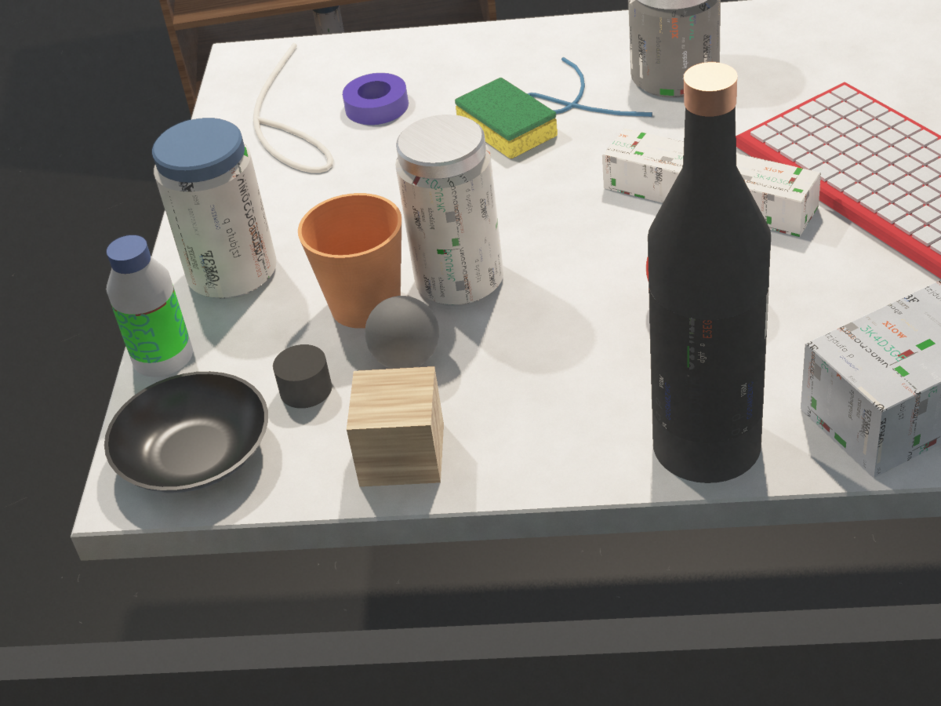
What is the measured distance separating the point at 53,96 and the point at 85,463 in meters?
1.017

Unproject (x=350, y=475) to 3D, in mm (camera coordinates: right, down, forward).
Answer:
(-86, 88, 1040)

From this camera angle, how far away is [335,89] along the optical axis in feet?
4.678

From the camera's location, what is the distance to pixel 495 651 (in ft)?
2.286

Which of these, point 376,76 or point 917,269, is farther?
point 376,76

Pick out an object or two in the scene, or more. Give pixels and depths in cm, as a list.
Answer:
- block (396, 427): 98.9 cm
- cup (349, 234): 117.0 cm

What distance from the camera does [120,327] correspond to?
111.8 cm

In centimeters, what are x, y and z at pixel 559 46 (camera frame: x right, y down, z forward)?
(8.8, -30.4, 144.1)

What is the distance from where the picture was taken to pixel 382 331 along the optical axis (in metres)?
1.080

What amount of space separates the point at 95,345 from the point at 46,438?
19.8 centimetres

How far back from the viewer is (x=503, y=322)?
1.146m

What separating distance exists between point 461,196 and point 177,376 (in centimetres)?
25.3

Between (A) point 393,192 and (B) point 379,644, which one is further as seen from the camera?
(A) point 393,192

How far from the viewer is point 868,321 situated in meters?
1.008

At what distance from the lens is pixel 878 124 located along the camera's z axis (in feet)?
4.135

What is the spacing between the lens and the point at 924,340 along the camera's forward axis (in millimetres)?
988

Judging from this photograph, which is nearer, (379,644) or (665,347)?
(379,644)

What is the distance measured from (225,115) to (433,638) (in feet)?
2.708
